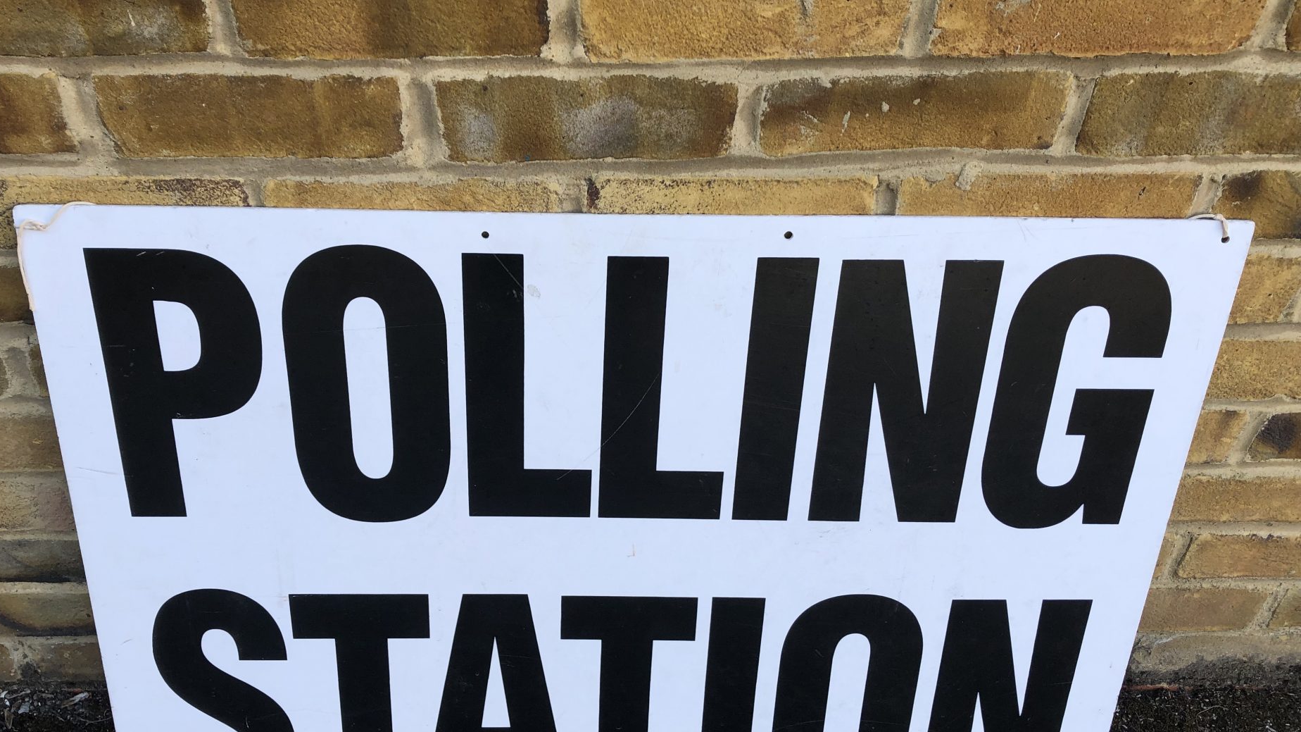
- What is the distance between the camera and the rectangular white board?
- 29.3 inches.
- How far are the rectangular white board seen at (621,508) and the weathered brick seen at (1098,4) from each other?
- 18.9 inches.
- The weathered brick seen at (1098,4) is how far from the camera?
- 24.7 inches.
